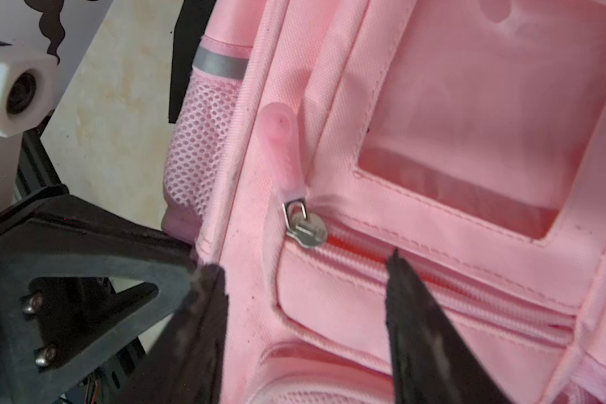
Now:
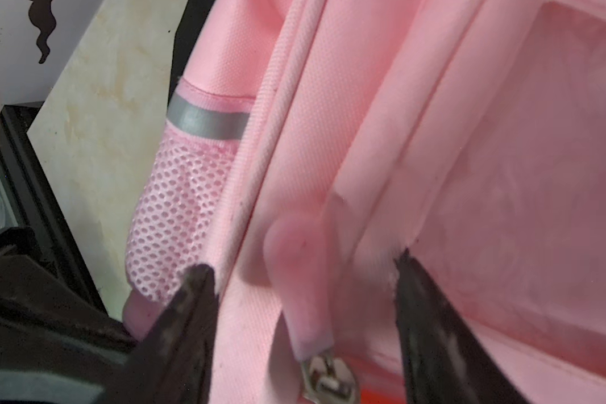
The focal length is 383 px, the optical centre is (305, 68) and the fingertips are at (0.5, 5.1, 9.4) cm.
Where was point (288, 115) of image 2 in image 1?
[277, 44]
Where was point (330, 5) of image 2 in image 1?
out of view
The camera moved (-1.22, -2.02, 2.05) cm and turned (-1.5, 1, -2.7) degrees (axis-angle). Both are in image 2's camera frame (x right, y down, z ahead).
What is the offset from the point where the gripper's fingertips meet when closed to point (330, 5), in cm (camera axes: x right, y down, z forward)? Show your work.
Same point in image 1: out of view, so can't triangulate
Estimated depth ≈ 11.5 cm
Right of the camera = (x - centre x) × depth / focal length = (330 - 305) × 11.5 / 383 = 0.8 cm
Down from the camera = (y - centre y) × depth / focal length = (5 - 68) × 11.5 / 383 = -1.9 cm
Offset = (right, down, depth) - fingertips = (0.8, -1.9, 11.5) - (0.5, 5.1, 9.4) = (0.3, -7.0, 2.1) cm
Between the fingers? no
